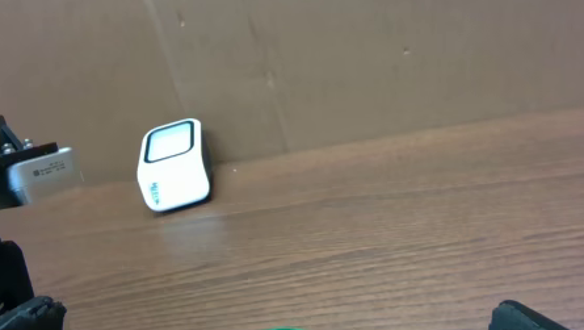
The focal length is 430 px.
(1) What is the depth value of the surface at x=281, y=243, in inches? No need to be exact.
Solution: Maybe 18 in.
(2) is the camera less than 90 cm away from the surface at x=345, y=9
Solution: yep
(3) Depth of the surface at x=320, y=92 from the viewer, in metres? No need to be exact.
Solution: Approximately 0.61 m.
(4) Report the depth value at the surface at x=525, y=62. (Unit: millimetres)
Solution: Estimated at 544 mm.
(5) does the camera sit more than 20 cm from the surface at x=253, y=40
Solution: yep
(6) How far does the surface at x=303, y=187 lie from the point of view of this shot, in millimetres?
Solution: 544 mm or so.
